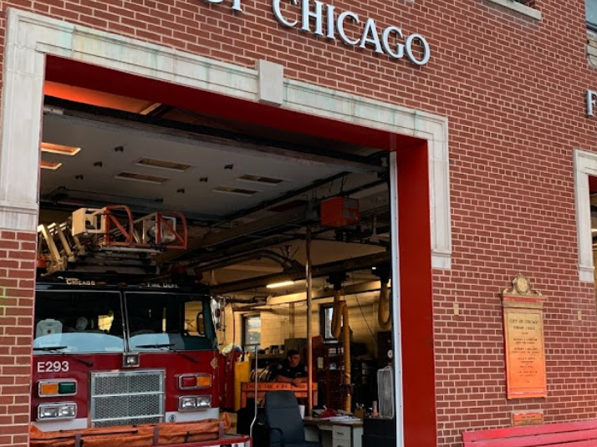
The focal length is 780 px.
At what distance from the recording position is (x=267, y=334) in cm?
2427

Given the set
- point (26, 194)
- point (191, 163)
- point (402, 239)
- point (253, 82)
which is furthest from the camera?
point (191, 163)

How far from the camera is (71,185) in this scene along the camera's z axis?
11857mm

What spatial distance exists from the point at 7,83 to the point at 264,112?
8.09 ft

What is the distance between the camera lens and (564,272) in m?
9.66

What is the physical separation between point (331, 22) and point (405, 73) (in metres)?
1.07

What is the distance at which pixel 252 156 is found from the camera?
970 cm

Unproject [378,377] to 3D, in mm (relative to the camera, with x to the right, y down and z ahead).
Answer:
(916, 1765, 8876)

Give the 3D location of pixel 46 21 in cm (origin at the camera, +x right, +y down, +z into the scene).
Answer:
(-201, -161, 646)

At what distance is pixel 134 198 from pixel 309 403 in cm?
438

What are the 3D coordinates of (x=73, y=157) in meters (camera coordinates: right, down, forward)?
(-2.90, -0.85, 10.36)

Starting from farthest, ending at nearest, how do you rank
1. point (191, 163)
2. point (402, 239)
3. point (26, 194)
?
point (191, 163), point (402, 239), point (26, 194)

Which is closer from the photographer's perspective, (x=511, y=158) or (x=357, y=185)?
(x=511, y=158)

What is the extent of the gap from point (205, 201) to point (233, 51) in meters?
5.63

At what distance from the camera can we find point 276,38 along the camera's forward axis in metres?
7.75

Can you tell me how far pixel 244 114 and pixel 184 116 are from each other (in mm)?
1789

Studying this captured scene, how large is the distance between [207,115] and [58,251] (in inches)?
114

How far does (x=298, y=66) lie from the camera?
309 inches

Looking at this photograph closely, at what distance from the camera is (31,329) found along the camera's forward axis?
5.96 metres

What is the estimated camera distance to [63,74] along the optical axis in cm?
684

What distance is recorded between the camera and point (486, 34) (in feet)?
31.1
